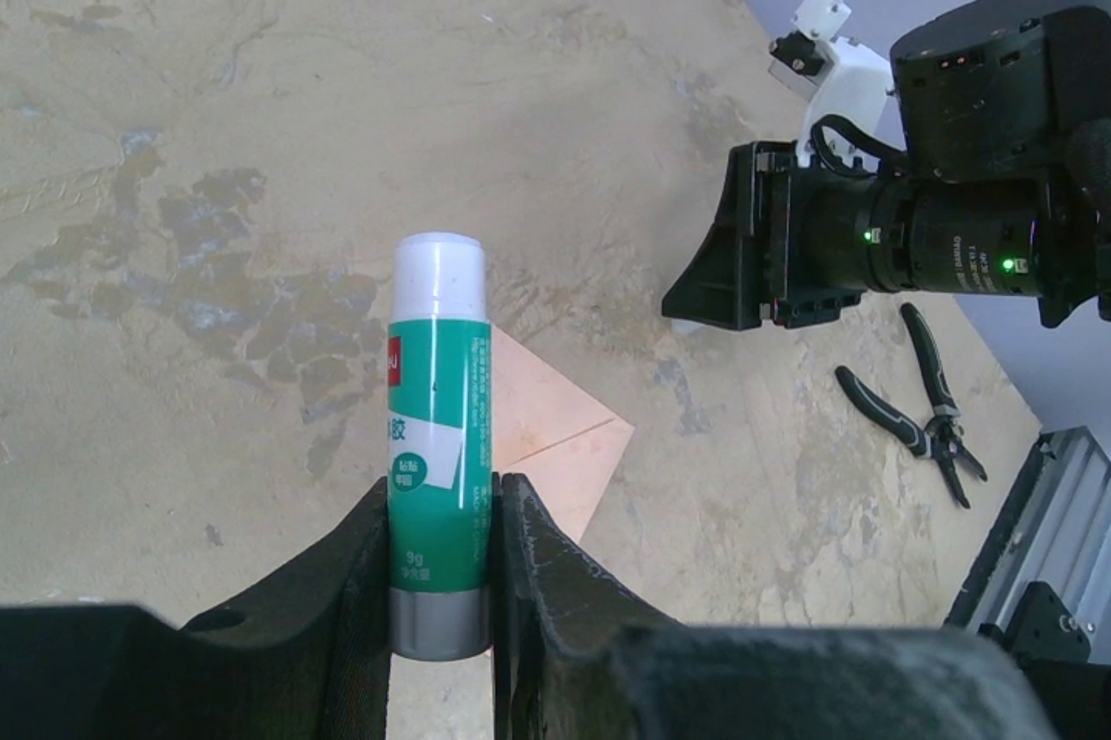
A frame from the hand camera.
Width across the white cap at pixel x=440, y=265, please. Use cm. Reply in plain English. 1.6 centimeters, roughly.
Straight-line distance, the white cap at pixel x=440, y=265 to the envelope at pixel x=562, y=438? Use cm. Reply in plain English. ~28.8 centimeters
